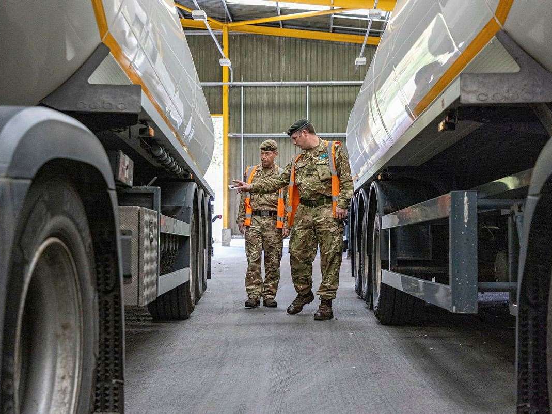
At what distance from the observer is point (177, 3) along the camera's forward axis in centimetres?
2022

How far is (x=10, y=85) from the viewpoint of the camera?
2204mm

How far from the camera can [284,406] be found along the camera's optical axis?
2.84m

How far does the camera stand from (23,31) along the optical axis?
7.04 ft

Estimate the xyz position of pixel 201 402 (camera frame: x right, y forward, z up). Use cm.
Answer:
(-37, 291, -97)

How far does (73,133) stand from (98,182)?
30cm

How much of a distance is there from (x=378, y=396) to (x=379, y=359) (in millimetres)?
882

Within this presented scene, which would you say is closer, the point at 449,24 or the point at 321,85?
the point at 449,24

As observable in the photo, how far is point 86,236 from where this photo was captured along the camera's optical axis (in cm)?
180

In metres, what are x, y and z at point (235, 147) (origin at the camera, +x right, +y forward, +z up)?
(-1.58, 22.84, 2.34)

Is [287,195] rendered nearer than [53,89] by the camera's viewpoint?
No

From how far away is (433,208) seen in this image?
3.29 meters

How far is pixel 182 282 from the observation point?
15.8 ft

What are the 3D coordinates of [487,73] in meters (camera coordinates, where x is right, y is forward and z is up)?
(0.96, 2.61, 0.60)

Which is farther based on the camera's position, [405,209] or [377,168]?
[377,168]

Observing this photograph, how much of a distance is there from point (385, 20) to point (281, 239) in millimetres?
14245

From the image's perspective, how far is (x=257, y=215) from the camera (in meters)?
7.00

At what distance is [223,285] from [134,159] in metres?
4.64

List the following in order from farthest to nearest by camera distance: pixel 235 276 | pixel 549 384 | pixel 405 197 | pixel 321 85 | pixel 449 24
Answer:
pixel 321 85 > pixel 235 276 > pixel 405 197 > pixel 449 24 > pixel 549 384

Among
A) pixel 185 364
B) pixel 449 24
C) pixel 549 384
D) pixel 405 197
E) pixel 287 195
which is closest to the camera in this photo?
pixel 549 384

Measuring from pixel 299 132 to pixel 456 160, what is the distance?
73.2 inches

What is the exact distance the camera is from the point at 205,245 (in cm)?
704

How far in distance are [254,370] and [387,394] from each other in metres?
0.90
